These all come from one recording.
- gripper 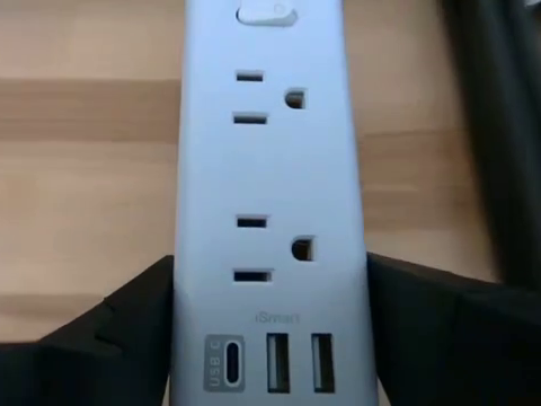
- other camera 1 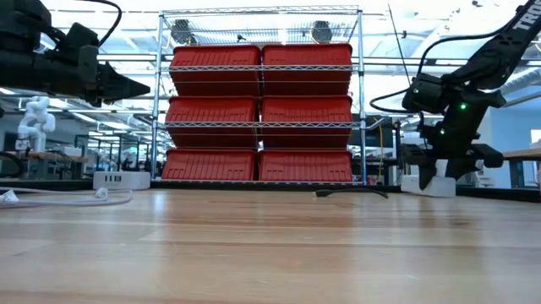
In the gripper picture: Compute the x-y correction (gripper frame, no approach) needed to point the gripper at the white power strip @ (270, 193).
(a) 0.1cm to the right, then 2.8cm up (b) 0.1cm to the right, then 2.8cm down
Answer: (a) 0.1cm to the right, then 2.8cm up
